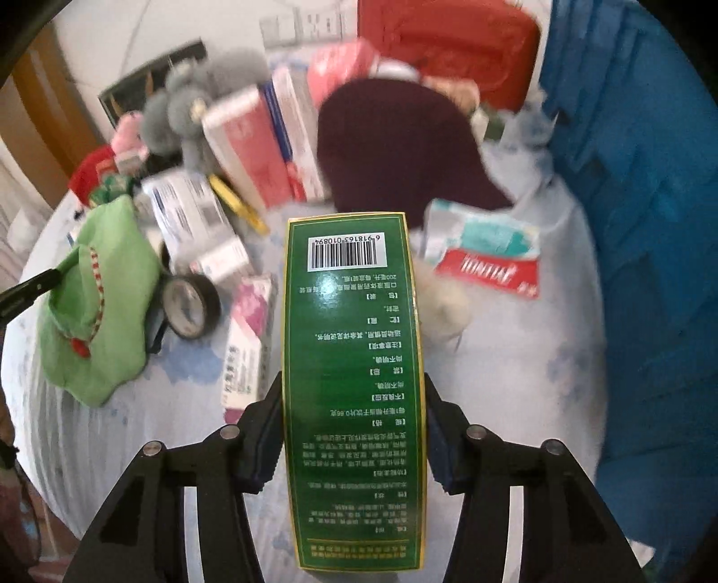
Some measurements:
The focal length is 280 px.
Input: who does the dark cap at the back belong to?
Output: can't tell from the photo
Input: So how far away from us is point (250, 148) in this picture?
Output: 0.196 metres.
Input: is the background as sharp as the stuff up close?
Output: no, it's a bit blurrier
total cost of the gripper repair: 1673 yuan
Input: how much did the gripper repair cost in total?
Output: the gripper repair cost 1673 yuan.
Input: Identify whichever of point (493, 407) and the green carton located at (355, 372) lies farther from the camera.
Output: Point (493, 407).
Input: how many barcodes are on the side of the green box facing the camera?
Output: there's one barcode on it.
